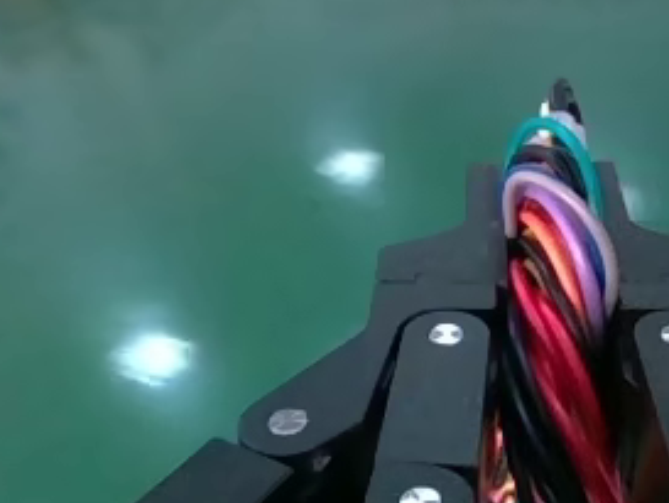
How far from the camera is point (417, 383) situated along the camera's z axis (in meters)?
0.11

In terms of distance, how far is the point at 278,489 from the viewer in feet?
0.34

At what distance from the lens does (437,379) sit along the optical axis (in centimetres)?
11.5

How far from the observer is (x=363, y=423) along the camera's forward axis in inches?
4.43

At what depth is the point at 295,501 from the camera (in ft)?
0.34

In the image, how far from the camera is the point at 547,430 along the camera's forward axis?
0.13 metres

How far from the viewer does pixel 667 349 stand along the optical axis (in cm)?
11.6

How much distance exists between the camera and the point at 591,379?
0.430ft
